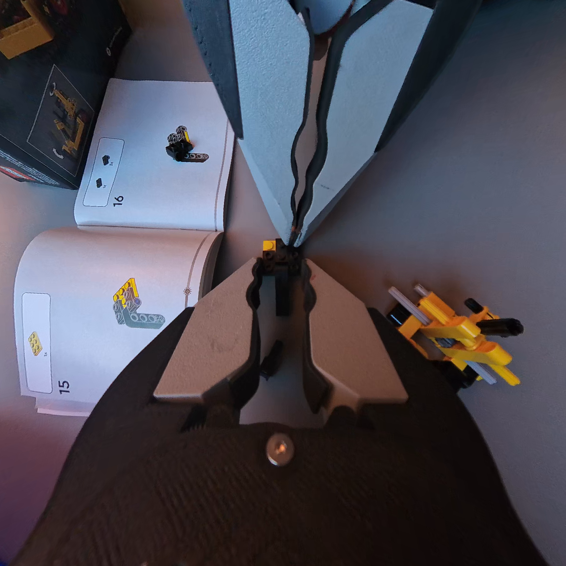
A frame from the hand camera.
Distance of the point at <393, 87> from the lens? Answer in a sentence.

Measured from the camera, the point at <393, 87> is 84 millimeters away.

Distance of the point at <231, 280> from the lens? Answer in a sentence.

Measured from the camera, the point at <231, 280> is 110 millimeters away.

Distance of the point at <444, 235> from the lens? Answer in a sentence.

Measured from the camera, the point at <444, 235> is 156 millimeters away.

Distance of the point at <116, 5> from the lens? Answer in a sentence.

Measured from the camera, the point at <116, 5> is 172 millimeters away.

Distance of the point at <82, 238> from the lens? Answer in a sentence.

Measured from the camera, the point at <82, 238> is 139 millimeters away.

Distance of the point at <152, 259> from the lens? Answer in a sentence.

Measured from the camera, the point at <152, 259> is 128 millimeters away.

